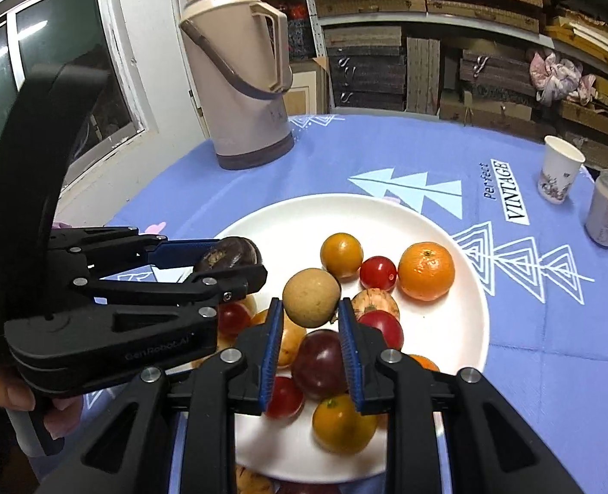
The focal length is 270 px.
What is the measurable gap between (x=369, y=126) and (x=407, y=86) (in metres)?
0.856

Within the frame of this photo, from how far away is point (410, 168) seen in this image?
0.363m

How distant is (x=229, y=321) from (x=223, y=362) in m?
0.098

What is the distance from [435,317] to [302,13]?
1521mm

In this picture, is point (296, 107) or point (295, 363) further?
point (296, 107)

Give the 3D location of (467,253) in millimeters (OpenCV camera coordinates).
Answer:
(166, 8, 233)

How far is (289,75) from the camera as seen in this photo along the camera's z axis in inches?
15.10

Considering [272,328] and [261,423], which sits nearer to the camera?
[272,328]

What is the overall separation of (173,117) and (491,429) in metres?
1.611

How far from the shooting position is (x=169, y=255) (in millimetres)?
156

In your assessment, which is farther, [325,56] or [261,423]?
[325,56]

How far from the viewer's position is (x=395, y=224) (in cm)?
24.8

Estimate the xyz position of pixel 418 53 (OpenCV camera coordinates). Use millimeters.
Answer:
(525, -896, 892)

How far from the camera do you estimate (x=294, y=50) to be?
3.779 ft

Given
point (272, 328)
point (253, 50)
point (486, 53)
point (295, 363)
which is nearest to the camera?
point (272, 328)

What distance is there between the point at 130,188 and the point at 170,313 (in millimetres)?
1388

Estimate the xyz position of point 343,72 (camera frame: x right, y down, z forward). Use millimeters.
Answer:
(200, -892, 1131)

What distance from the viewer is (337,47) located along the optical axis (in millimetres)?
1037

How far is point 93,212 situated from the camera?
0.973 metres

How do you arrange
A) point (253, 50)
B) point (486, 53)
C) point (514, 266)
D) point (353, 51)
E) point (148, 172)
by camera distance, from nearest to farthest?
point (514, 266) < point (253, 50) < point (486, 53) < point (353, 51) < point (148, 172)

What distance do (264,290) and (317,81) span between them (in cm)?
124.0

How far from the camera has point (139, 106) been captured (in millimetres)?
1070

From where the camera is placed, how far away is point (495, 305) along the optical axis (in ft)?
0.613
